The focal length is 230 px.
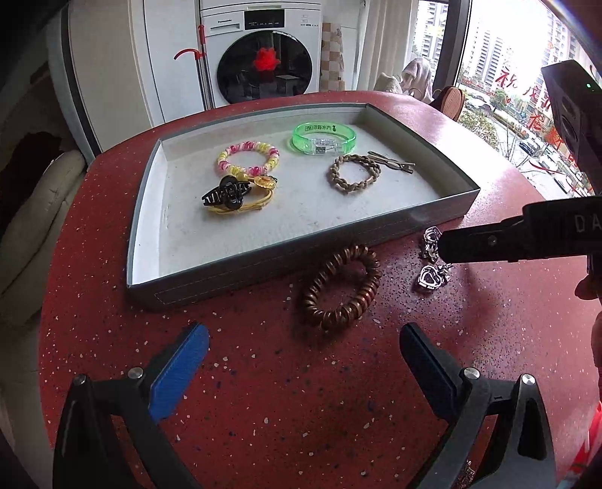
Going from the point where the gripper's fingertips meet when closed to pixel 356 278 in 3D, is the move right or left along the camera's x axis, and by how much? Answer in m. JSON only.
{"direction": "right", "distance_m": 0.036}

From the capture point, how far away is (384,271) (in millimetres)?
154

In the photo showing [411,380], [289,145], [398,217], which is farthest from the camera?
[289,145]

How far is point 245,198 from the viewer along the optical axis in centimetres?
18.6

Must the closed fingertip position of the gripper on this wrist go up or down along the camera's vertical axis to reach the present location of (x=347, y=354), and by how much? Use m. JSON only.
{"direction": "down", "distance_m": 0.020}

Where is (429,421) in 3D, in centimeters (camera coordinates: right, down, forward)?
(7.4, 9.6, 9.5)

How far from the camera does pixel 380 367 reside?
11.7cm

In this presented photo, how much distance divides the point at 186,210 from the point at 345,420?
0.649 ft

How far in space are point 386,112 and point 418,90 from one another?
577 mm

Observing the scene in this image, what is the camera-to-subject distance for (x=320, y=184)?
0.200 meters

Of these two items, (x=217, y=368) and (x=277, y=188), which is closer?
(x=217, y=368)

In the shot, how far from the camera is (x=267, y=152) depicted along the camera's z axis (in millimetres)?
227

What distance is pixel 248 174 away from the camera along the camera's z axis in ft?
0.639

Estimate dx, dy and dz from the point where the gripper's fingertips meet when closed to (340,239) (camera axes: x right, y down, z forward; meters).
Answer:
(0.022, -0.045, 0.007)

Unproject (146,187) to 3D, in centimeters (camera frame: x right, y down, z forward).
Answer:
(-13.8, -6.1, 16.3)

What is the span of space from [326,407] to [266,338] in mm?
52

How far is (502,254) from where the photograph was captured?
0.079m

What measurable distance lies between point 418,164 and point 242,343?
25.4cm

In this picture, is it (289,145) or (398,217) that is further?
(289,145)

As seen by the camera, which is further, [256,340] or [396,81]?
[396,81]

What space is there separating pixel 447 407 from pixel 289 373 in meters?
0.083

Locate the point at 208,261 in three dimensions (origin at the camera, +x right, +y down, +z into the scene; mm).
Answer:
(-67, 3, 153)

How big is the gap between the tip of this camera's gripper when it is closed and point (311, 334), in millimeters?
11

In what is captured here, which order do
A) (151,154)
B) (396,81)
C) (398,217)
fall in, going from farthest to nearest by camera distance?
1. (396,81)
2. (151,154)
3. (398,217)

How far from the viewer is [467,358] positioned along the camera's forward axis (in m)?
0.116

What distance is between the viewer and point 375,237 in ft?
0.503

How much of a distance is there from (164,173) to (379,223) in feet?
0.750
